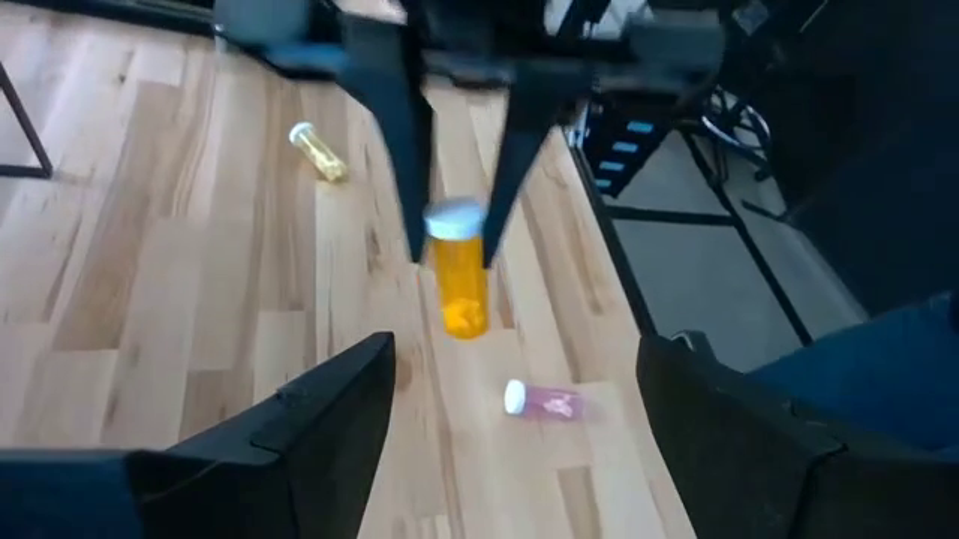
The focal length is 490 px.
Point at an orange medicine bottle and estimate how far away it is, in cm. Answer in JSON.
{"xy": [454, 216], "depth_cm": 21.4}
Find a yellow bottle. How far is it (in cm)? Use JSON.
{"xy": [304, 139], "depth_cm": 47.3}
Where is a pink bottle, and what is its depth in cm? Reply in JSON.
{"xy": [547, 403], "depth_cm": 42.1}
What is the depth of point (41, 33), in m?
0.465
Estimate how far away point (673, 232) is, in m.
1.878
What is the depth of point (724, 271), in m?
1.858
